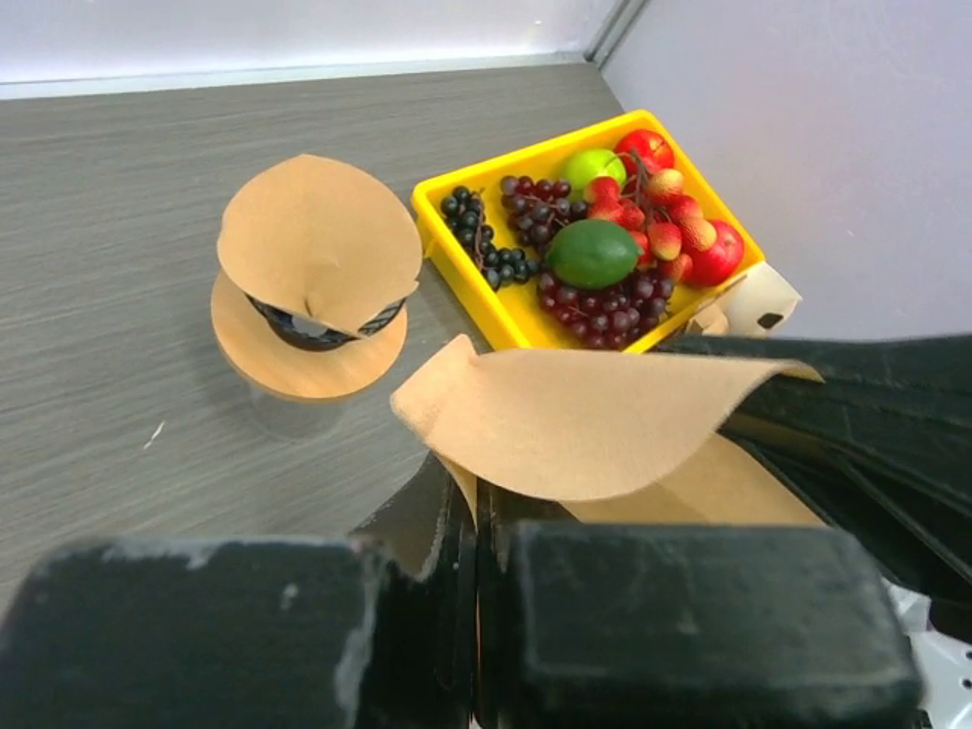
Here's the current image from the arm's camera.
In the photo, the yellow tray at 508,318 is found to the right of the gripper.
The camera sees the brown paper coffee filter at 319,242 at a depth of 358 millimeters.
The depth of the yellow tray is 531 millimeters.
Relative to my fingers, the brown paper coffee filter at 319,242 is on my left.
